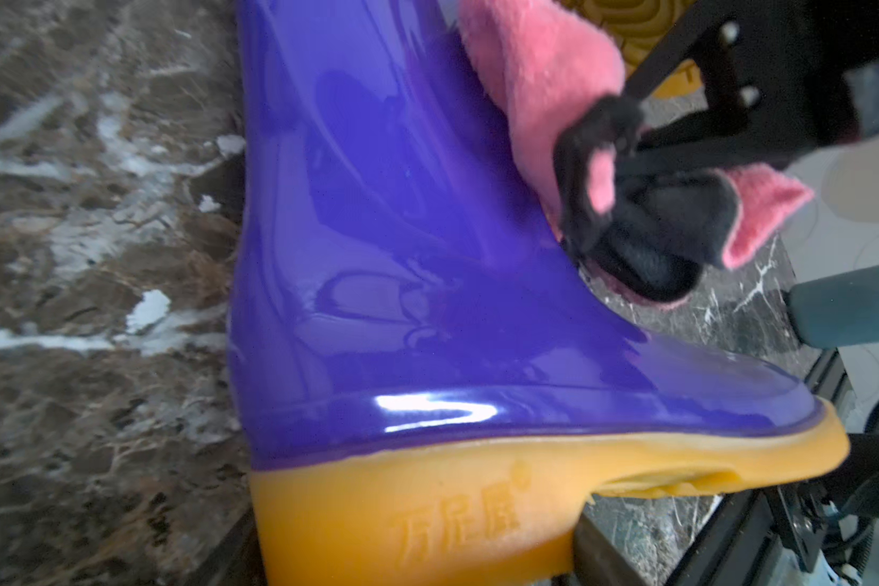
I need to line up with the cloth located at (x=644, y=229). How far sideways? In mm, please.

97 millimeters right.

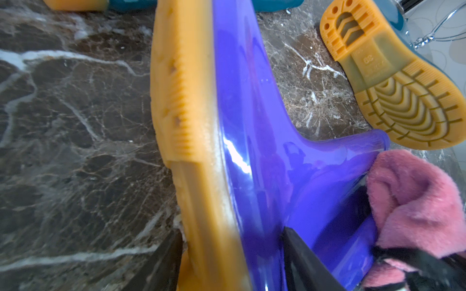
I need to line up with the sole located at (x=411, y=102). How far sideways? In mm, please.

236 millimeters right.

